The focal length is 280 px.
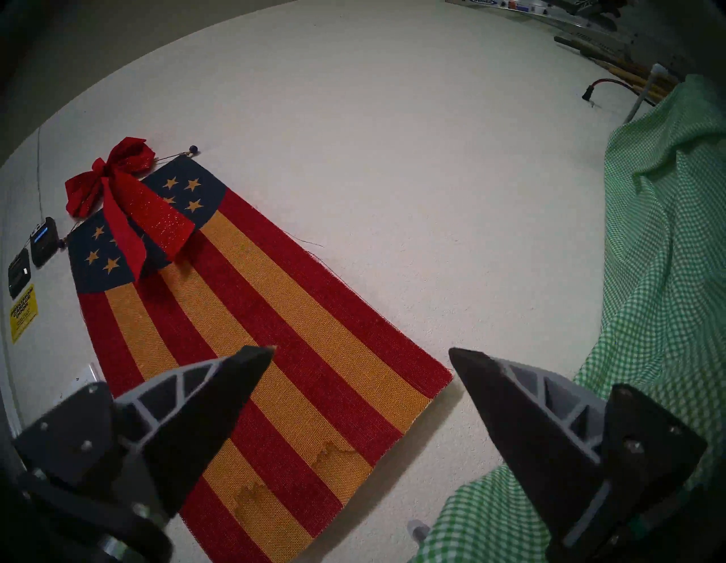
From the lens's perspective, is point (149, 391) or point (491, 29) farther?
point (491, 29)

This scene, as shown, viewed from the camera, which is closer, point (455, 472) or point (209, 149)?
point (455, 472)

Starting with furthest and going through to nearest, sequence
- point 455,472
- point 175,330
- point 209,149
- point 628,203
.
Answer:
point 209,149
point 628,203
point 175,330
point 455,472

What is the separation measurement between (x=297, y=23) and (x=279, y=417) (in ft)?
5.720

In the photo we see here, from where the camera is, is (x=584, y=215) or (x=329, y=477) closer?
(x=329, y=477)

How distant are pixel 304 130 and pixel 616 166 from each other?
2.446ft

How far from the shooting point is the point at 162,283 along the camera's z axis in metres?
0.409

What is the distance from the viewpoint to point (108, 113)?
31.09 inches

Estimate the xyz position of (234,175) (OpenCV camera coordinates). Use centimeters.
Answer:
(-26.5, -21.9, 55.5)

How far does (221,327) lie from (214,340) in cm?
2.0

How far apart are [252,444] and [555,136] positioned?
3.066 feet

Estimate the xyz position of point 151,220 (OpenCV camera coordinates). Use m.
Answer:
(-0.388, -0.109, 0.463)

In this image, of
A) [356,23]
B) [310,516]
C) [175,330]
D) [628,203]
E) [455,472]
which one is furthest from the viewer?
[356,23]

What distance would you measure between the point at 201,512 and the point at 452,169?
68.2 cm

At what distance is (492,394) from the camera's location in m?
0.084

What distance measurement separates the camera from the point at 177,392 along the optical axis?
0.070 m

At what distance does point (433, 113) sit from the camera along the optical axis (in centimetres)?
68.3

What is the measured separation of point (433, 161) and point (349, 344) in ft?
1.424

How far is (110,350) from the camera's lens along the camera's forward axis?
0.343 metres

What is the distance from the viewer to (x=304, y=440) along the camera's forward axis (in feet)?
1.007

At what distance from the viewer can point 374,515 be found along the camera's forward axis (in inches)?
10.61

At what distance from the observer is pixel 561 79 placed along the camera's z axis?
89.2 centimetres

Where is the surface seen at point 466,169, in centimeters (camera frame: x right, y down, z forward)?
(22.1, -23.1, 56.2)
